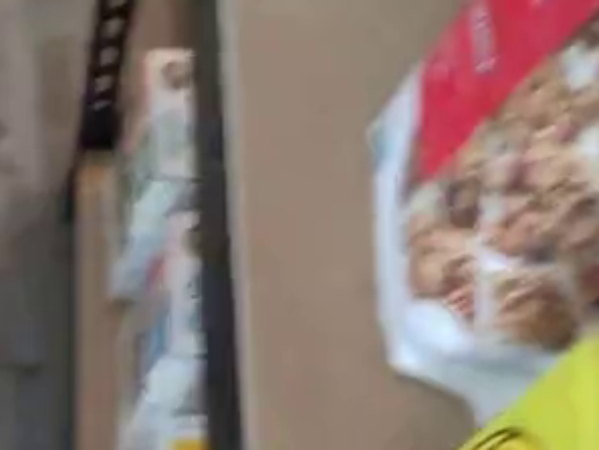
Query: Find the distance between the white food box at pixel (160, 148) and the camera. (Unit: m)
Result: 0.929 m
